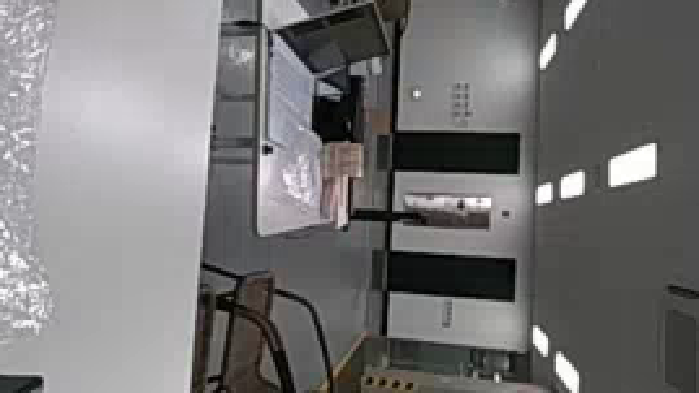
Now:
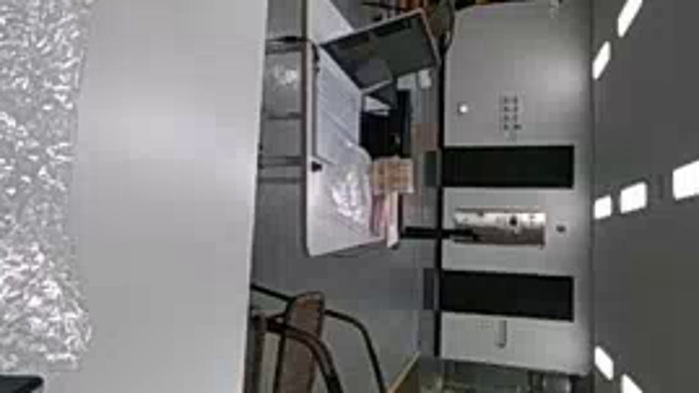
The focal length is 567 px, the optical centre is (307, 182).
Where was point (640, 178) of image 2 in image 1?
[579, 166]
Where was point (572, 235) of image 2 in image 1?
[516, 220]
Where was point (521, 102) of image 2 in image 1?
[471, 90]
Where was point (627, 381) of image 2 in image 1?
[560, 357]
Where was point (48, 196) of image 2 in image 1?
[12, 177]
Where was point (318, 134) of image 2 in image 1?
[270, 117]
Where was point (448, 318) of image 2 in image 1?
[395, 298]
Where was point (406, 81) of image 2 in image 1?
[358, 68]
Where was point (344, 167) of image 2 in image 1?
[295, 151]
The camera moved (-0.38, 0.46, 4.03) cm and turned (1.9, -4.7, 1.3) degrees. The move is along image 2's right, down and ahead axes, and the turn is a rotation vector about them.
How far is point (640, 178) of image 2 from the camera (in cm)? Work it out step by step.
In image 1: (579, 166)
Lens distortion: small
Corrected for the turn = (579, 166) rotated by (-1.9, 4.7, -1.3) degrees = (638, 178)
Disparity in x = 638 - 640 = -2 px, too small to triangulate
Estimated depth ≈ 680.1 cm
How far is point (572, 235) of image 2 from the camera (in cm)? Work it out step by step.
In image 1: (516, 220)
Lens distortion: small
Corrected for the turn = (516, 220) rotated by (-1.9, 4.7, -1.3) degrees = (572, 235)
Disparity in x = 572 - 572 = 0 px, too small to triangulate
Estimated depth ≈ 971.7 cm
